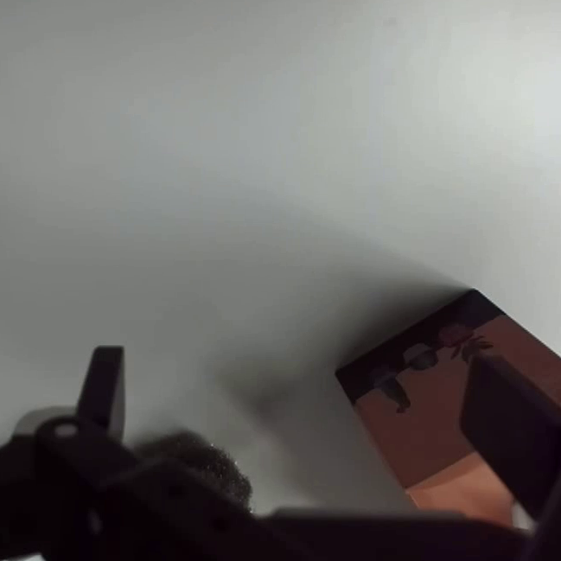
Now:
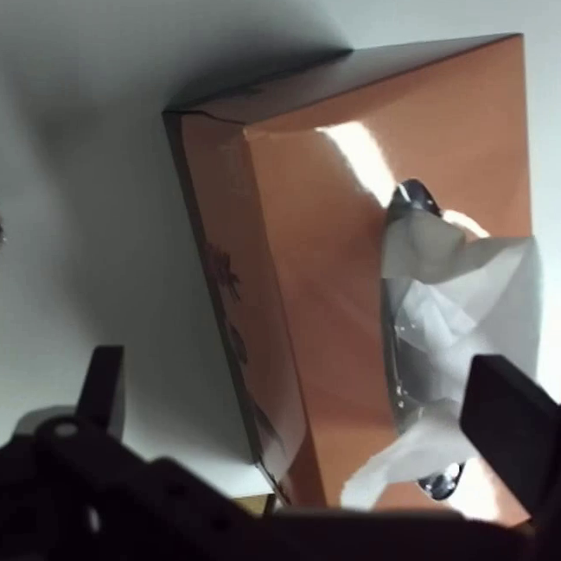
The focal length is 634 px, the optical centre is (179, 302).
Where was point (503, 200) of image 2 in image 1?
out of view
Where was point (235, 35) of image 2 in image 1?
[378, 312]
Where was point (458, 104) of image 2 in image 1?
hidden
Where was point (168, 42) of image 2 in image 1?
[331, 333]
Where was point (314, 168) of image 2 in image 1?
[457, 495]
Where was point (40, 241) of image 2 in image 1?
[269, 464]
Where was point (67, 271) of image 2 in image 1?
[290, 474]
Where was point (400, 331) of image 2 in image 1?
hidden
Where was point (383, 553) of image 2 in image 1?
on the gripper
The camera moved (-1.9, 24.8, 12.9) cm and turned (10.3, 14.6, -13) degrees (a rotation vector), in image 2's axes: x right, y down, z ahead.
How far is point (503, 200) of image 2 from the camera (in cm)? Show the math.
Match in image 1: out of view, so can't triangulate
Depth by eye ≈ 26.0 cm
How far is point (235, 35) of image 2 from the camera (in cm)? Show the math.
Match in image 1: (378, 312)
Lens distortion: small
Without the rotation = (378, 312) rotated by (-10.3, -14.6, 13) degrees = (194, 450)
Disparity in y = 450 - 35 = 415 px
Pixels from centre = 450 - 302 = 148 px
Depth = (focal length * move down - pixels from centre * move ahead) / disparity = (634 * 24.8 - 148 * 12.9) / 415 = (15723.2 - 1909.2) / 415 = 13814 / 415 = 33.3 cm
